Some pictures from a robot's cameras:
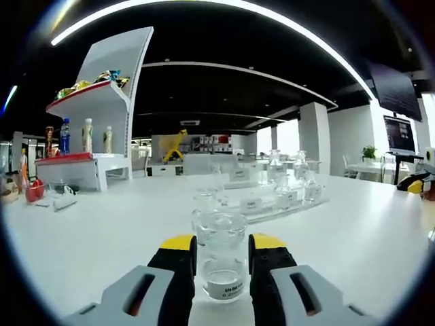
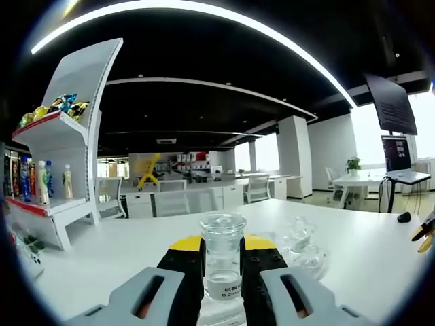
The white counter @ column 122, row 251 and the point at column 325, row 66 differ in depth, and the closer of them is the white counter @ column 122, row 251.
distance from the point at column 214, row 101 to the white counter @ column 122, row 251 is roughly 3.53 metres
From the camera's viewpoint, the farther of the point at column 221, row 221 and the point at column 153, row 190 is the point at column 153, row 190.
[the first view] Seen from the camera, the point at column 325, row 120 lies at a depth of 3.59 metres.
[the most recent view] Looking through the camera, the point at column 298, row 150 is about 3.84 metres away.
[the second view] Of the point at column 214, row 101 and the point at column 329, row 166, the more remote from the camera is the point at column 329, row 166.
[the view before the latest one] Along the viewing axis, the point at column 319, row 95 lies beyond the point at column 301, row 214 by 2.79 metres.
